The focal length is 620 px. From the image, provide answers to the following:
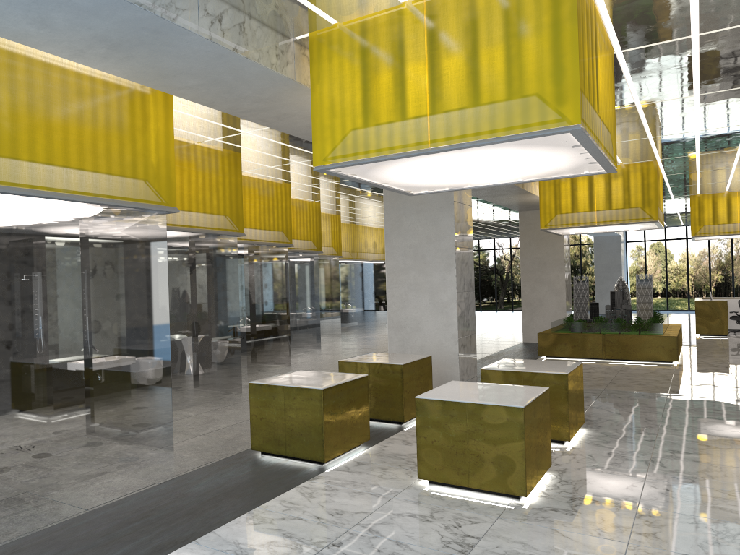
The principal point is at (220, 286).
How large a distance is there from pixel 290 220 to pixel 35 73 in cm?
1290

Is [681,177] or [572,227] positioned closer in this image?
[572,227]

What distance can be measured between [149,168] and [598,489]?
24.4 ft

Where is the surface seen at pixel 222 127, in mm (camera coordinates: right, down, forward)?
(69, -3269, 12654)

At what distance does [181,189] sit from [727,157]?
16.0m

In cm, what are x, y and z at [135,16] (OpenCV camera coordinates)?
(-84, -270, 618)

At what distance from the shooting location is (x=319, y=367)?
63.7 ft

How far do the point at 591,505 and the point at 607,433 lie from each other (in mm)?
3868

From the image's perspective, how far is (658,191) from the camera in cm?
1816

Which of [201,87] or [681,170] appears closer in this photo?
[201,87]

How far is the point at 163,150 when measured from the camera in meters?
9.79

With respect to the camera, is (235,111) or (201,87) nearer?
(201,87)

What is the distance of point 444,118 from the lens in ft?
23.1

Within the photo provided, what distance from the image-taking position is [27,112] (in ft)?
25.6

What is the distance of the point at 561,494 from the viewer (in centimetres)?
748

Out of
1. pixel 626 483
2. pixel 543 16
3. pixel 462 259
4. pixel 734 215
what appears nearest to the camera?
pixel 543 16

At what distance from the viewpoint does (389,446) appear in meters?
9.85

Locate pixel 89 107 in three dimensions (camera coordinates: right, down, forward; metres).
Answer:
(-1.82, -2.51, 8.61)

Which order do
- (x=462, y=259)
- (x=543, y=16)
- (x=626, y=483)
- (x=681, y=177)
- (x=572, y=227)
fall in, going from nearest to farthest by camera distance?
(x=543, y=16) → (x=626, y=483) → (x=462, y=259) → (x=572, y=227) → (x=681, y=177)

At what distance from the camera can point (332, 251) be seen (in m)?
28.9

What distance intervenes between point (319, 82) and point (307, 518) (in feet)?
17.7

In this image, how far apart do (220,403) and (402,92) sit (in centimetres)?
851

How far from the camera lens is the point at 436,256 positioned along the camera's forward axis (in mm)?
13759
